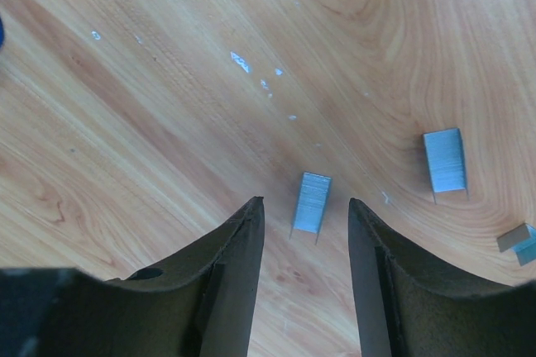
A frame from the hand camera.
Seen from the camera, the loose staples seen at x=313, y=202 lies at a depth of 16 cm.
